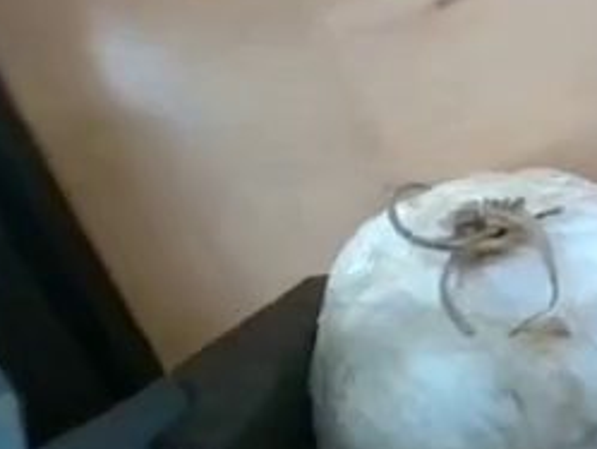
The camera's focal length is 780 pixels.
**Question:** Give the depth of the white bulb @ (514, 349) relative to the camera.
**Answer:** 3.0 inches

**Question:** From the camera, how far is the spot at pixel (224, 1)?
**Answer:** 4.6 inches

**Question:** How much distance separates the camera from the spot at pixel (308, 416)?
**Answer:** 3.4 inches

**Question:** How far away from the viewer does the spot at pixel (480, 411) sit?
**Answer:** 3.0 inches

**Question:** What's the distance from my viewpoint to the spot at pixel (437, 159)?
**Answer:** 4.4 inches

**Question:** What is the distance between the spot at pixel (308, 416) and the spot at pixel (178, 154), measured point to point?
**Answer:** 2.3 inches

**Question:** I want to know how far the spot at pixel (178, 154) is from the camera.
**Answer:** 5.2 inches

